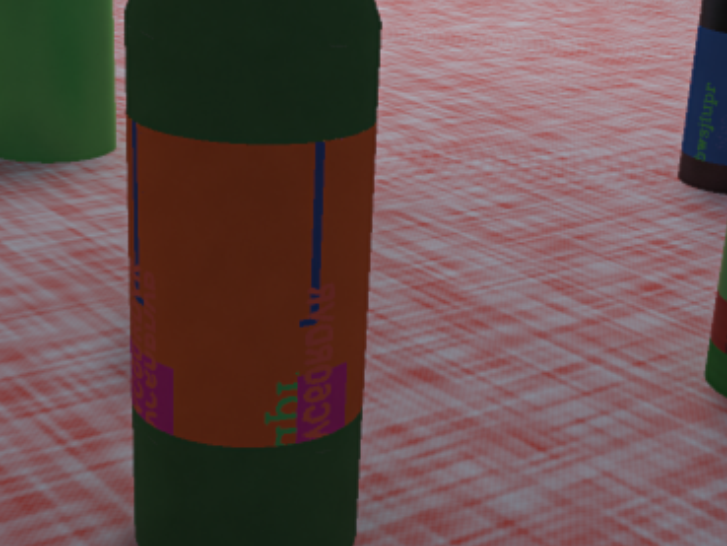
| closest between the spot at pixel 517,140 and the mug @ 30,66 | the mug @ 30,66 |
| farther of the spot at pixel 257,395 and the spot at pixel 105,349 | the spot at pixel 105,349 |
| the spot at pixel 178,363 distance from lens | 0.34 m |
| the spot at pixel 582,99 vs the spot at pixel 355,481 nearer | the spot at pixel 355,481 |
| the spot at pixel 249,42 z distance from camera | 0.31 m |
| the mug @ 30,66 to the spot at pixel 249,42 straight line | 0.41 m |
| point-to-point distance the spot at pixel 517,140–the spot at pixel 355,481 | 0.46 m |
